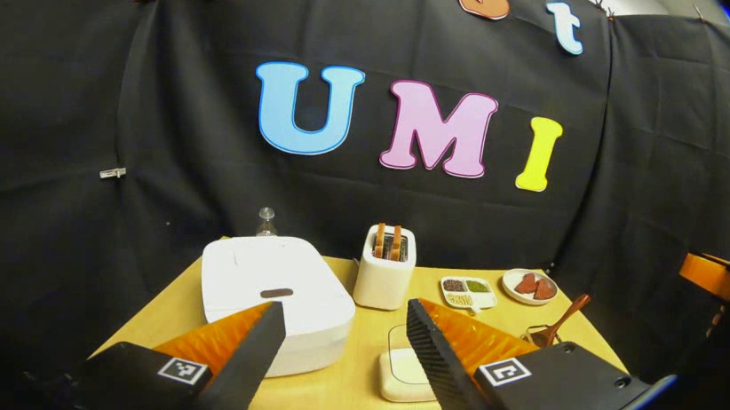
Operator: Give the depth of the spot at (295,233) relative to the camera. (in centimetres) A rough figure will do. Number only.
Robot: 86
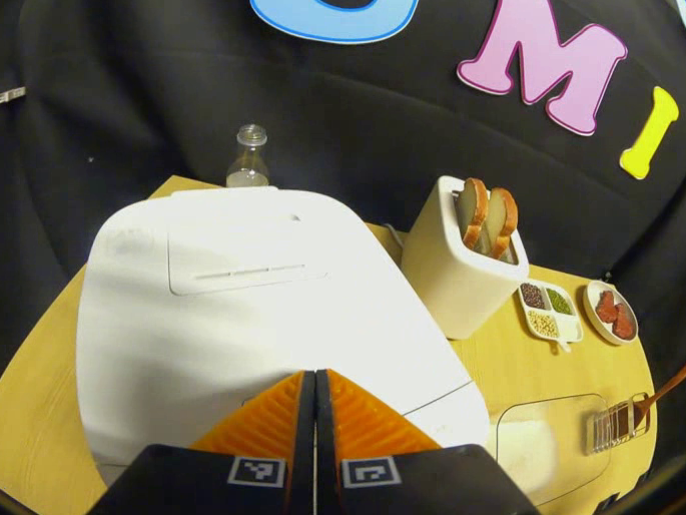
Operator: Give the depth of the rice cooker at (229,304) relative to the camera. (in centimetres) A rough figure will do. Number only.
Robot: 19
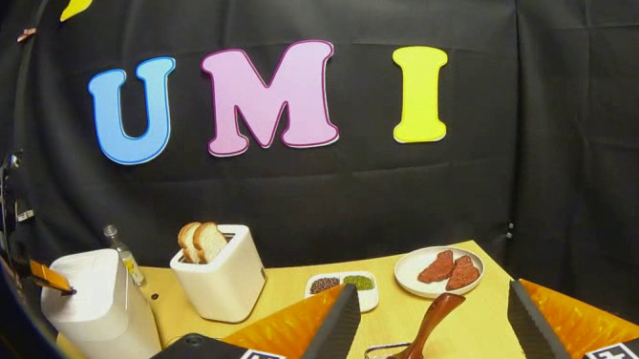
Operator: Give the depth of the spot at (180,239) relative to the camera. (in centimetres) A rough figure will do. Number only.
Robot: 57
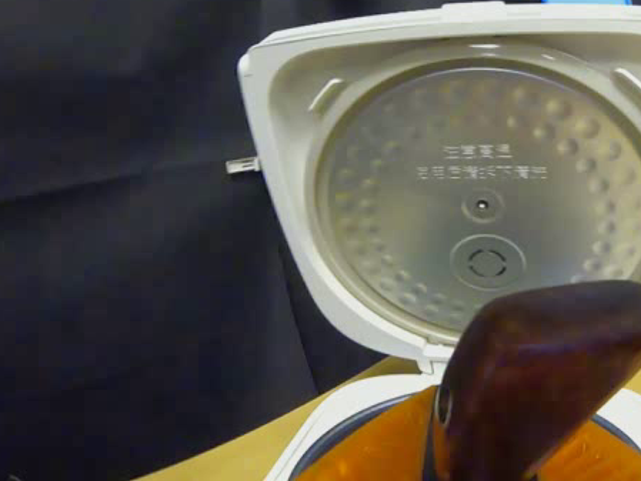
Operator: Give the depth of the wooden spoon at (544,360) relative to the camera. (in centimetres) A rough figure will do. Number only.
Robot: 6
